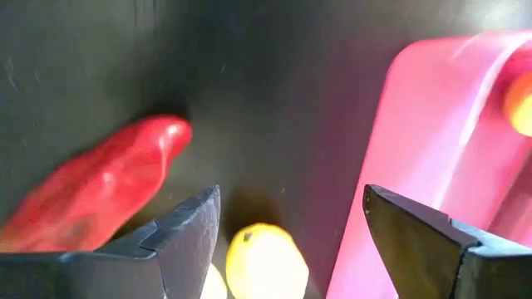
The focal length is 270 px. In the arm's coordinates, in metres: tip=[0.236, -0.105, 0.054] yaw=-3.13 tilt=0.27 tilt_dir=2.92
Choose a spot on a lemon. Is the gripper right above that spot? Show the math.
Lemon: pixel (266, 262)
Spot straight below the gripper: (261, 140)
Gap right in the image: about -0.006 m
Gap up in the image: about -0.064 m
Image right, in the arm's axes = (cos(yaw), sin(yaw)) = (cos(-3.13), sin(-3.13)) = (-1.000, -0.012)
Image up, in the arm's axes = (-sin(yaw), cos(yaw)) = (0.012, -1.000)
Move = gap right * image right + gap up * image up = -0.006 * (-1.000, -0.012) + (-0.064) * (0.012, -1.000) = (0.005, 0.064) m
Goal = tip + move = (0.236, -0.105) + (0.005, 0.064) = (0.241, -0.041) m
Distance to move = sqrt(0.005^2 + 0.064^2) = 0.064 m
Lined up (within 0.02 m)? 0.064 >= 0.02, so no
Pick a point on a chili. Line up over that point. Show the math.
Chili: pixel (91, 195)
Spot straight below the gripper: (261, 140)
Gap right in the image: about -0.084 m
Gap up in the image: about -0.005 m
Image right, in the arm's axes = (cos(yaw), sin(yaw)) = (cos(-3.13), sin(-3.13)) = (-1.000, -0.012)
Image up, in the arm's axes = (-sin(yaw), cos(yaw)) = (0.012, -1.000)
Move = gap right * image right + gap up * image up = -0.084 * (-1.000, -0.012) + (-0.005) * (0.012, -1.000) = (0.084, 0.006) m
Goal = tip + move = (0.236, -0.105) + (0.084, 0.006) = (0.320, -0.099) m
Distance to move = sqrt(0.084^2 + 0.006^2) = 0.084 m
Already lined up (within 0.02 m)? 0.084 >= 0.02, so no
